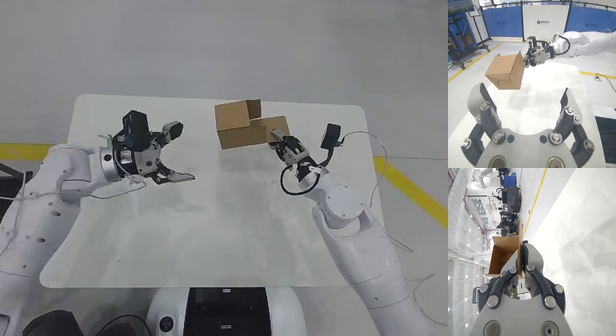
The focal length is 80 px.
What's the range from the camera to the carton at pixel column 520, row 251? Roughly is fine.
12 centimeters.
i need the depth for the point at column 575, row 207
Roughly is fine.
21 centimeters.
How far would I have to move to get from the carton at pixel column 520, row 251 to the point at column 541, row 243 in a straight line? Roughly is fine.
35 centimeters.
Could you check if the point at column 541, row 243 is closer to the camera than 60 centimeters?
Yes.
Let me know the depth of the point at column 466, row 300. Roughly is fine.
378 centimeters.
